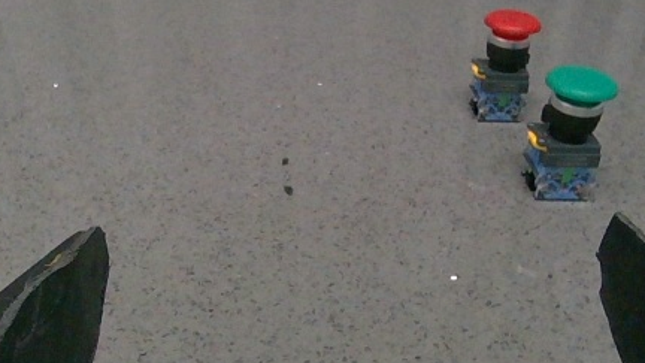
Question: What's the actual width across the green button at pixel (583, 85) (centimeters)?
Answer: about 3.5 cm

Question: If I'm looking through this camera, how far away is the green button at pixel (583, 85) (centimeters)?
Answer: about 32.5 cm

